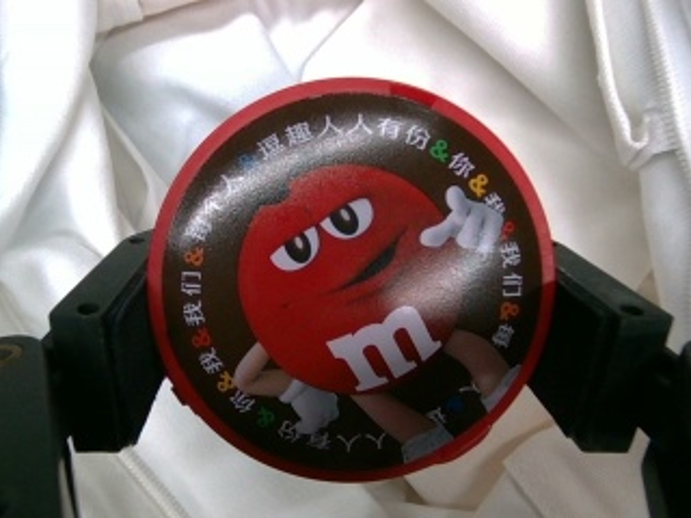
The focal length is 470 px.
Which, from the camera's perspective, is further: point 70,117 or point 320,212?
point 70,117

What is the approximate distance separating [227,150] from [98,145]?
0.11 m

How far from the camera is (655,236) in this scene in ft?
0.47

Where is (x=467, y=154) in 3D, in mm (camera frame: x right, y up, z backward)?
(19, 16, -74)

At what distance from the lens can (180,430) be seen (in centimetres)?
18.6

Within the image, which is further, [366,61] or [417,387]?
[366,61]

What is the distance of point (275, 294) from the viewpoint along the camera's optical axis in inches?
2.87

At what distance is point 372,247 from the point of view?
0.07m

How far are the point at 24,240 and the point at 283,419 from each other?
0.415ft

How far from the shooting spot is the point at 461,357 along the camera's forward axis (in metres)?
0.08

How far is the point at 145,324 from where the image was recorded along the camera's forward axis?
7.6 cm

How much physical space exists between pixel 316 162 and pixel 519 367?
0.153 feet

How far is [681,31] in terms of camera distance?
12.8 cm

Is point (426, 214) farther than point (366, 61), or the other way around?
point (366, 61)

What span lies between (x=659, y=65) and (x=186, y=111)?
16.2 centimetres

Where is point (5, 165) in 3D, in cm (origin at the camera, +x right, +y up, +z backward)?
(-10.9, 3.0, -14.1)

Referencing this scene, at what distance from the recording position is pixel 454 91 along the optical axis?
0.19m

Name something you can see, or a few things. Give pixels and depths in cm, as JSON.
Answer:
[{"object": "round candy tin", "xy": [350, 277], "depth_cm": 7.4}]
